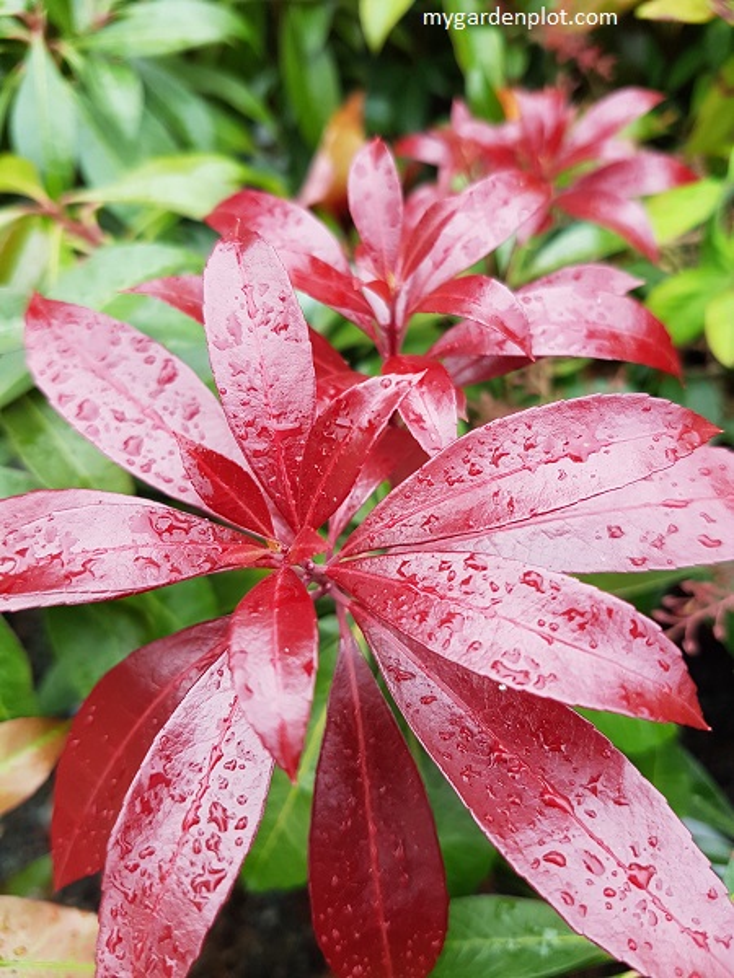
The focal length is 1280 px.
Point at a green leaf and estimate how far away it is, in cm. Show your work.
Pixel: (292, 802)
Edge pixels: (269, 887), (322, 620)
Size in the image = √((322 − 269)² + (887 − 620)²) = 272 px
Real size ≈ 6.3 cm
Distance = focal length × real size ÷ size in the image = 1280 × 6.3 ÷ 272 = 29.6 cm
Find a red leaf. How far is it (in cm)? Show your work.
Pixel: (534, 466)
Edge pixels: (341, 551), (694, 414)
Size in the image = √((694 − 341)² + (551 − 414)²) = 379 px
Real size ≈ 6.8 cm
Distance = focal length × real size ÷ size in the image = 1280 × 6.8 ÷ 379 = 23.0 cm
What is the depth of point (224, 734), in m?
0.230
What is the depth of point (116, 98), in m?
0.364
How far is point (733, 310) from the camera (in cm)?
31.8
